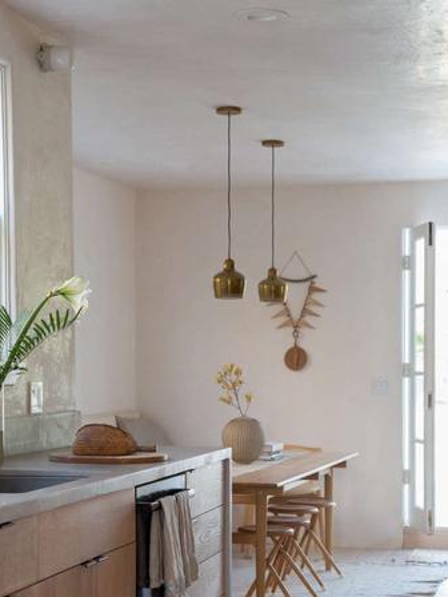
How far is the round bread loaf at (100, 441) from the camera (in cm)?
381.2
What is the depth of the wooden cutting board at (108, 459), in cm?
370.9
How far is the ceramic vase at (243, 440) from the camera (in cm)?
613.7
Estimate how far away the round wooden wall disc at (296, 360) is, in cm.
820.3
